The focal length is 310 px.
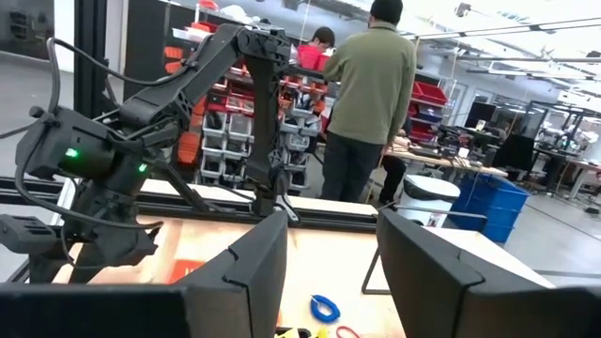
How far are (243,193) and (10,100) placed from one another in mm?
3992

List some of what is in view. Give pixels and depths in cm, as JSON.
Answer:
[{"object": "person", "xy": [369, 103], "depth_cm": 162.4}]

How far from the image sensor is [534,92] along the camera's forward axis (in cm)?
486.3

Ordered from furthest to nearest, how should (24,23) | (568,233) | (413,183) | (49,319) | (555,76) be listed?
1. (555,76)
2. (24,23)
3. (568,233)
4. (413,183)
5. (49,319)

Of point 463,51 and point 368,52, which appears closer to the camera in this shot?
point 368,52

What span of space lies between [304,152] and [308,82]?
0.53m

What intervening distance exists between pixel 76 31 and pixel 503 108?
5529 mm

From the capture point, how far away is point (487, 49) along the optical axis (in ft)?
15.45

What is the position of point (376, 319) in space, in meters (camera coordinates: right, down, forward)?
(0.123, 0.250, 0.502)

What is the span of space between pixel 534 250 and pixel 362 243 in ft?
10.73

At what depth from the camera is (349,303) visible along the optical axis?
52.5 cm

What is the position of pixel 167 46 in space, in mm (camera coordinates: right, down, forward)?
(-1073, -983, 2402)

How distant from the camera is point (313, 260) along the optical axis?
62.2 centimetres

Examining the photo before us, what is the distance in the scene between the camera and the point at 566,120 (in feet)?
15.10

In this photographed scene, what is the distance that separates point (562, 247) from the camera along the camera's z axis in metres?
3.28

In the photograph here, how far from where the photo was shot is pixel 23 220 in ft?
1.05

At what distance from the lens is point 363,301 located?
1.768ft

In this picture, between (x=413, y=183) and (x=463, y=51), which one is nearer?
(x=413, y=183)
